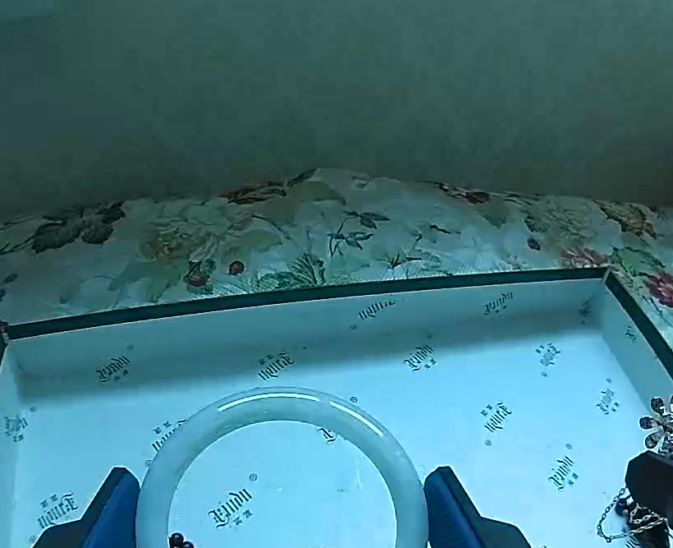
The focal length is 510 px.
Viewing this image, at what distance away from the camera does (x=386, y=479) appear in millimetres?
116

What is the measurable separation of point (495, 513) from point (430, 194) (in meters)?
0.256

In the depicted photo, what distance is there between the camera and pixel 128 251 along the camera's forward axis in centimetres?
32.0

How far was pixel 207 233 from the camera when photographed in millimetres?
331

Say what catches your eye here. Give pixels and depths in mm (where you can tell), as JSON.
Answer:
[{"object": "white-lined tray", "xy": [448, 321], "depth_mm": 263}, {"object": "white jade bangle", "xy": [161, 518]}]

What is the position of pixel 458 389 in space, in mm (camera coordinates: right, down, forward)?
(60, 55, 239)

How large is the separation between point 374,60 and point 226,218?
0.638 feet

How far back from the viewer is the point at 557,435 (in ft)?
0.732

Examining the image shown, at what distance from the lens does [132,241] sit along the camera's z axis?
33.0 cm

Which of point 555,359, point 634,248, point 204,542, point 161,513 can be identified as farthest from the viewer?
point 634,248

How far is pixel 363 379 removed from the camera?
23.7 centimetres

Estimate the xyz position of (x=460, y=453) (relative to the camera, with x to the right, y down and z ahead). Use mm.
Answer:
(57, 78, 211)

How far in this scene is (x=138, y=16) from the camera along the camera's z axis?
331 millimetres

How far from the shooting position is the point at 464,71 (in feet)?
1.423

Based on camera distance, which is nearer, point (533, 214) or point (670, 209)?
point (533, 214)

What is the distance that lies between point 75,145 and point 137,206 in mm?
85

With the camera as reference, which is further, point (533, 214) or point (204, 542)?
point (533, 214)

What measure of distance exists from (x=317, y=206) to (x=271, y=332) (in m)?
0.139
